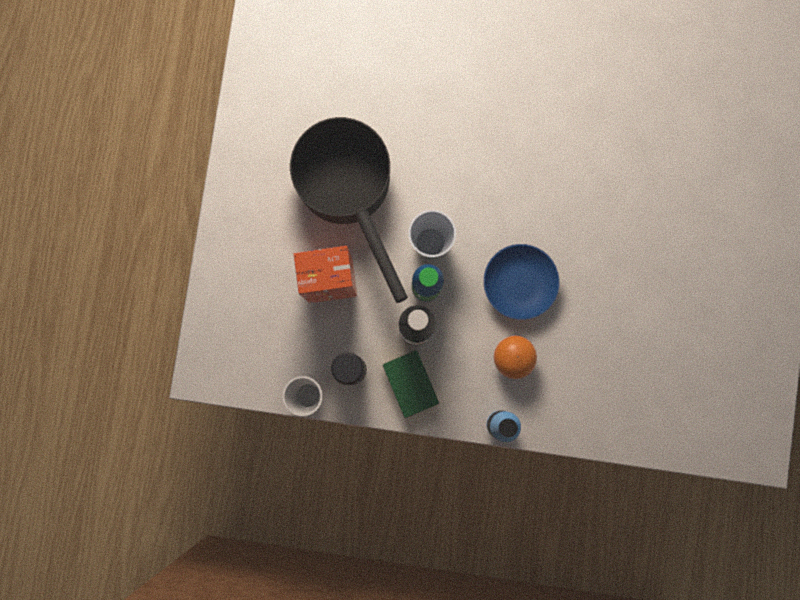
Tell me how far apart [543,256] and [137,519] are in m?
1.23

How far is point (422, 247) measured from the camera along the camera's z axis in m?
1.68

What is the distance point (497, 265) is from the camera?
1.67 meters

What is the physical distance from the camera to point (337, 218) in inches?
63.74

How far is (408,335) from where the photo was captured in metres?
1.52

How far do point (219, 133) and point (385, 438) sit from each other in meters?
0.91

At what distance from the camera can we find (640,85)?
1.71m

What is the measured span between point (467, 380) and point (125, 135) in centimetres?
119.7

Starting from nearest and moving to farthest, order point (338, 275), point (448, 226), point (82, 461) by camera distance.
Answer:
point (338, 275), point (448, 226), point (82, 461)

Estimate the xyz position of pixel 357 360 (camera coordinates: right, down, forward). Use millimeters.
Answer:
(-68, 97, 1532)

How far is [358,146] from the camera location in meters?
1.70

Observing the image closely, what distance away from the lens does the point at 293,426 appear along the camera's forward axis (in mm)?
2300

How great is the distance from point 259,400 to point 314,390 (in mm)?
98

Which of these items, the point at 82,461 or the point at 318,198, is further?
the point at 82,461

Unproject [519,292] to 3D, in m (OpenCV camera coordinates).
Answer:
(0.210, -0.013, 1.672)

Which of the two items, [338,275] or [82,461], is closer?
[338,275]

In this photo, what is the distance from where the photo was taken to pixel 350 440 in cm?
229.7
